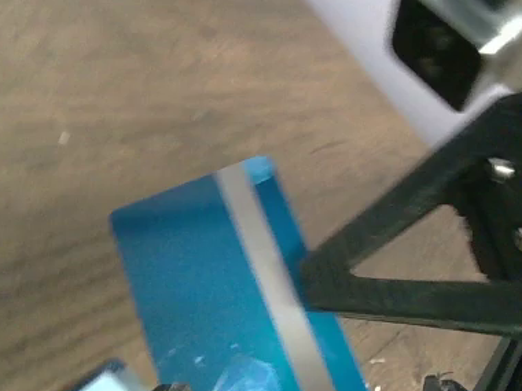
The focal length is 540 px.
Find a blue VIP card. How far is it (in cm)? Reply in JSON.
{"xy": [212, 249], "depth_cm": 16.3}
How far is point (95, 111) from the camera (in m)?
0.36
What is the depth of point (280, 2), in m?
0.67
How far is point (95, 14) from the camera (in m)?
0.42
